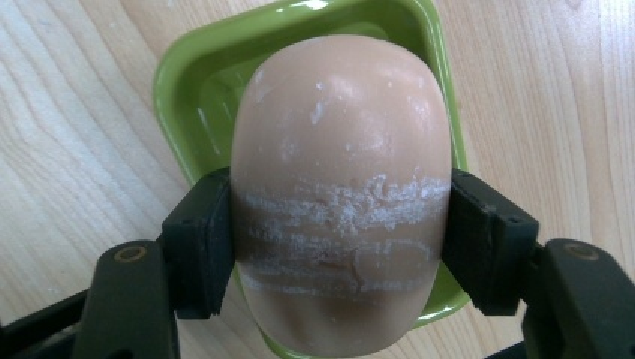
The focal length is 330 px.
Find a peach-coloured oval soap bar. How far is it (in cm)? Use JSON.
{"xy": [340, 151], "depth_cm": 7.2}
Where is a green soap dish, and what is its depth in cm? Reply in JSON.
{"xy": [210, 63], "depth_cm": 10.2}
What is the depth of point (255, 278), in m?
0.087
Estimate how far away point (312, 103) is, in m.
0.072
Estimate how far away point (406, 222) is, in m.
0.078
